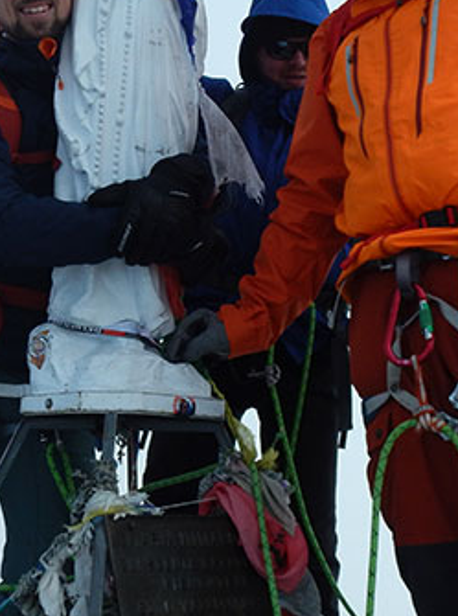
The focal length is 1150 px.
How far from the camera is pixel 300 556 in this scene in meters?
3.40

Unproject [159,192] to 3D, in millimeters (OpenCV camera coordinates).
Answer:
(-201, -332, 3295)

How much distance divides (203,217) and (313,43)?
0.62 metres

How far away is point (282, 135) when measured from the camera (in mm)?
4378

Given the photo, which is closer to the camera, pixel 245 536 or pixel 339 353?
pixel 245 536

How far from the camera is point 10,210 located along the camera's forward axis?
10.7 feet

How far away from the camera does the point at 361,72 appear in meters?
3.02

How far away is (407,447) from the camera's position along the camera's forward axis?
295 cm

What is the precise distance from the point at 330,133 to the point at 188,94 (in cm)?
51

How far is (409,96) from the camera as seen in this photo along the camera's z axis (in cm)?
287

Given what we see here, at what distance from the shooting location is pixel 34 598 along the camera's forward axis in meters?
3.17

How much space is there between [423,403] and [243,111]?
6.28ft

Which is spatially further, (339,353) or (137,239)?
(339,353)

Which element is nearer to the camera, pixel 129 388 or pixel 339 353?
pixel 129 388

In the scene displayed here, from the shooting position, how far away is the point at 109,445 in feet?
10.6

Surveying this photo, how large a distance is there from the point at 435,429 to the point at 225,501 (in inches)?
33.4

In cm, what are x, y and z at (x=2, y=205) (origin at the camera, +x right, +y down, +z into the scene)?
(-65, -29, 328)

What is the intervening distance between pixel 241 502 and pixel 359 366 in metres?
0.58

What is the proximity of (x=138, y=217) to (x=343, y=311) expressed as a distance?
4.10 ft

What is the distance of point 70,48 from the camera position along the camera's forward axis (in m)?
3.48

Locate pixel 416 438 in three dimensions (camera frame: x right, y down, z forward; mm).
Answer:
(472, 327, 2932)
